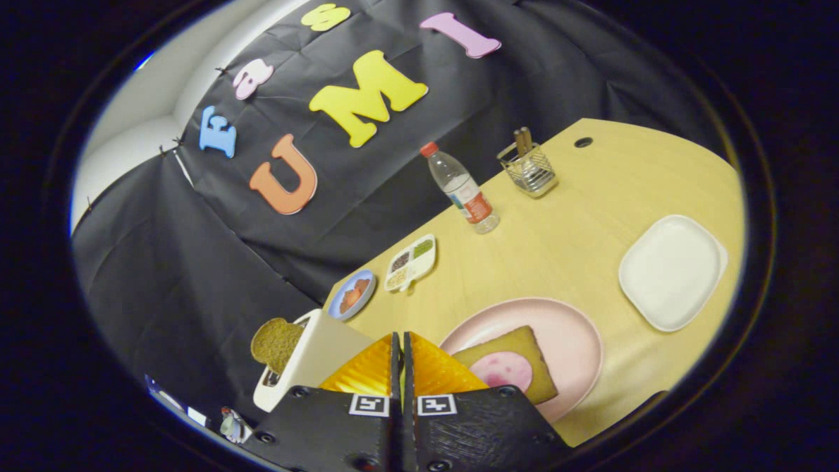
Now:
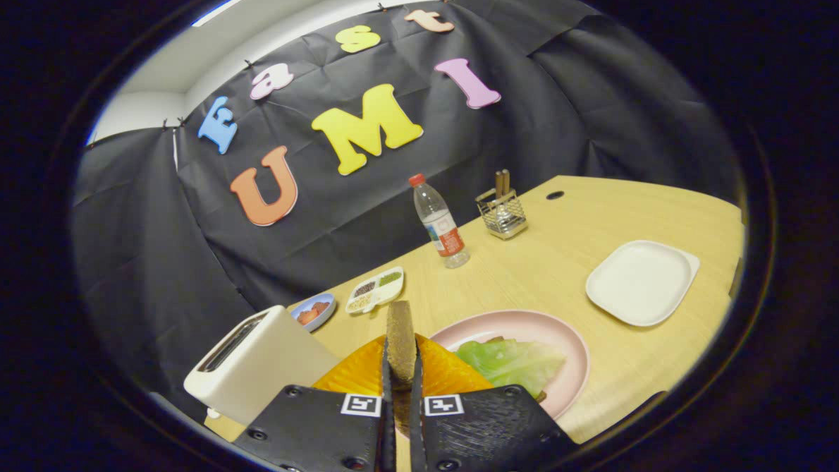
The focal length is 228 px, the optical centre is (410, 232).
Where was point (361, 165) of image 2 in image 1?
[372, 134]
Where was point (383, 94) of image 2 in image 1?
[374, 61]
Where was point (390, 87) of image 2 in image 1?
[378, 52]
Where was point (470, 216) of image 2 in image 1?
[496, 171]
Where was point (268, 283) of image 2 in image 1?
[311, 265]
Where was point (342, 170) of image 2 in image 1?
[354, 143]
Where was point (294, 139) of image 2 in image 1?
[297, 124]
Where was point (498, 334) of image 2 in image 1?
[525, 323]
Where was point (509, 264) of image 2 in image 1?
[540, 230]
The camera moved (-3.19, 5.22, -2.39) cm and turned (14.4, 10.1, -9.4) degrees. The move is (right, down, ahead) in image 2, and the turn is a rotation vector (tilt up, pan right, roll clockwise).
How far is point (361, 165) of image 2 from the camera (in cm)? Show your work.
Same point in image 1: (372, 134)
Lens distortion: too large to triangulate
Depth by eye ≈ 80.1 cm
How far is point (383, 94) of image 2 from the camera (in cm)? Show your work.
Same point in image 1: (374, 61)
Lens distortion: too large to triangulate
Depth by eye ≈ 73.3 cm
